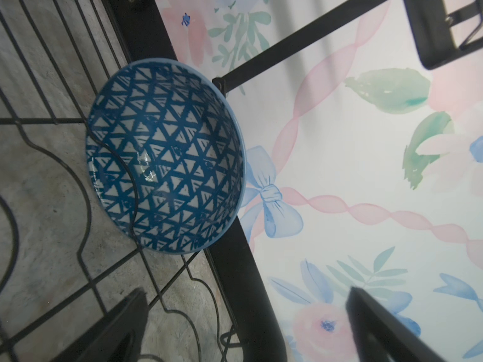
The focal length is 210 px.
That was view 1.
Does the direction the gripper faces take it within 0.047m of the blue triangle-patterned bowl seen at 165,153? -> No
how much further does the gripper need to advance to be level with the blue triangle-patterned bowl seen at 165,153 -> 0.107m
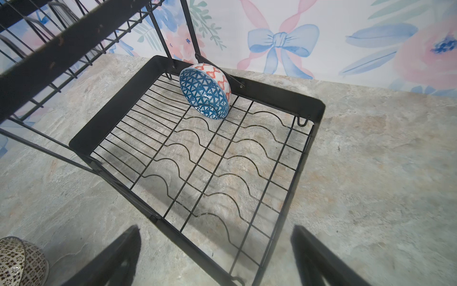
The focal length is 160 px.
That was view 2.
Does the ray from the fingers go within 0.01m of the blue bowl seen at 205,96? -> No
